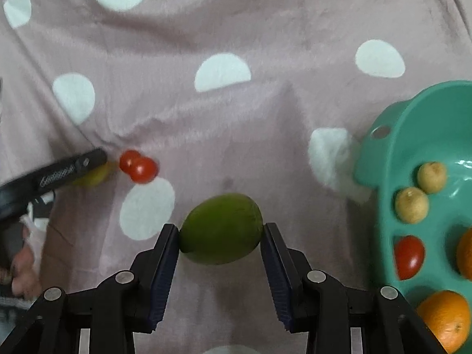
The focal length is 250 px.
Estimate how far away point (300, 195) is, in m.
0.178
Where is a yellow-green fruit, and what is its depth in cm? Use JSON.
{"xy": [223, 230], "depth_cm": 10.5}
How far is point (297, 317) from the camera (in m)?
0.064
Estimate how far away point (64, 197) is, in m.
0.253
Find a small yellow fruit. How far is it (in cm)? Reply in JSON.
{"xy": [410, 204], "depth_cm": 13.8}
